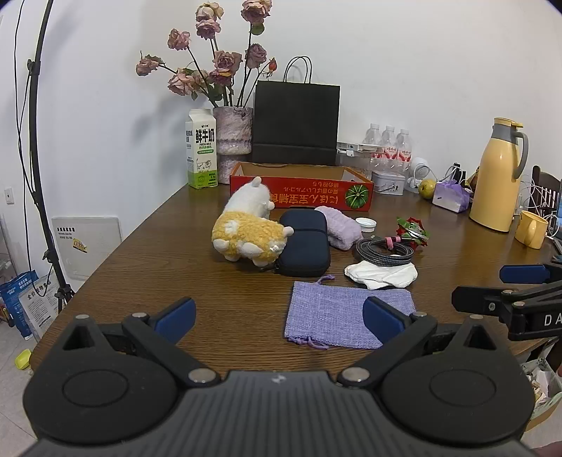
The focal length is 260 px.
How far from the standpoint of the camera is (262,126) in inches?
28.56

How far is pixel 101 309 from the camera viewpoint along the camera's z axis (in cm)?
23.4

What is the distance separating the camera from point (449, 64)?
723 millimetres

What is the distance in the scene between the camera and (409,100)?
0.80 meters

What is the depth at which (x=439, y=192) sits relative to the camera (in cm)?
69.3

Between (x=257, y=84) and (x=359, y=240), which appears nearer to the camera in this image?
(x=359, y=240)

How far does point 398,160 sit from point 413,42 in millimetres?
494

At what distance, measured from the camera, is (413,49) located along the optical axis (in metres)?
0.71

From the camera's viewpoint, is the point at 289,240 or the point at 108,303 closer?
the point at 108,303

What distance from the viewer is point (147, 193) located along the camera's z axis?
88.6cm

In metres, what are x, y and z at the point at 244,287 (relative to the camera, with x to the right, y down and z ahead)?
(-0.041, 0.061, 0.301)

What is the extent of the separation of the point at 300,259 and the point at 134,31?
3.297 ft

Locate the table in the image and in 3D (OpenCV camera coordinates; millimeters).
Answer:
(175, 274), at (-133, 51, 314)

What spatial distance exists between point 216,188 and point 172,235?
1.092ft

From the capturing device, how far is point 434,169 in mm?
900

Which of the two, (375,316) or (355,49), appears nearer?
(375,316)

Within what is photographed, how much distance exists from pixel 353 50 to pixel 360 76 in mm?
104

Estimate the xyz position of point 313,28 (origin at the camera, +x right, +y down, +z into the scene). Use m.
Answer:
(0.116, -0.704, 0.687)
